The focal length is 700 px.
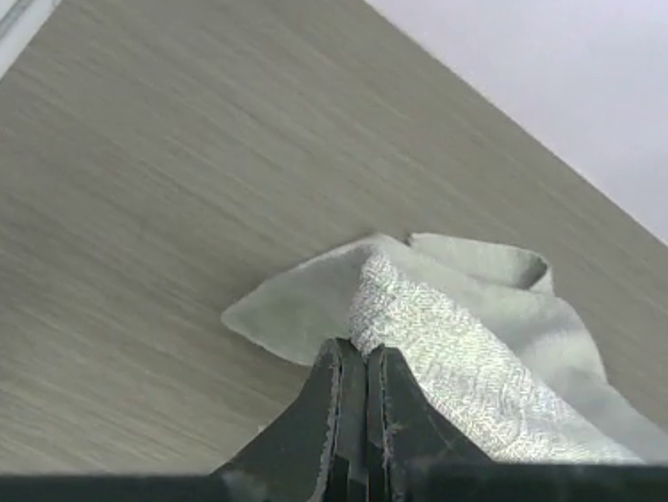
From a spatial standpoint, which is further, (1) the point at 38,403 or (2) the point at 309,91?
(2) the point at 309,91

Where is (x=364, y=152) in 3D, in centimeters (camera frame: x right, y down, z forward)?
(2.5, -7.8, 55.7)

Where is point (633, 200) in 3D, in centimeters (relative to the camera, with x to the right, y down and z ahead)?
(30.5, -5.2, 69.5)

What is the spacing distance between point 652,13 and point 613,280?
264mm

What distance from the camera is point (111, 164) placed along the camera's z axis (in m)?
0.453

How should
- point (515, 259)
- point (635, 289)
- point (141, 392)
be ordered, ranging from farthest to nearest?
point (635, 289), point (515, 259), point (141, 392)

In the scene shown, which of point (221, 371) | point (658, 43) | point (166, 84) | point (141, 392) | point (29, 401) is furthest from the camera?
point (658, 43)

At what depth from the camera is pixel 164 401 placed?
0.431 meters

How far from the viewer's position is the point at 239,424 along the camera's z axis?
0.451 meters

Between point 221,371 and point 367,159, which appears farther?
point 367,159

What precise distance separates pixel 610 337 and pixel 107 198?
46.5 cm

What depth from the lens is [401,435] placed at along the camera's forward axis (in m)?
0.089

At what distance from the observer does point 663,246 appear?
72.9 centimetres

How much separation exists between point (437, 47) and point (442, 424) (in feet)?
1.867

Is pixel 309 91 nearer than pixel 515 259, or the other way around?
pixel 309 91

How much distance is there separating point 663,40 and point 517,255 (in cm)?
20.9

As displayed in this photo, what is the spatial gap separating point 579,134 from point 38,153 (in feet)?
1.518

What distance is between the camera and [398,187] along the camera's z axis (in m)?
0.566

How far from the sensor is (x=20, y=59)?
0.443 m

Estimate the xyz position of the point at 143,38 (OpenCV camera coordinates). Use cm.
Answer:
(-12.9, -14.5, 48.8)

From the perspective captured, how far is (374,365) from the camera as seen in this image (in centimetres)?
12.2

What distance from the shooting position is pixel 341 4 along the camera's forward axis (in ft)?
1.922

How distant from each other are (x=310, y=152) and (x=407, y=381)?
1.413 feet
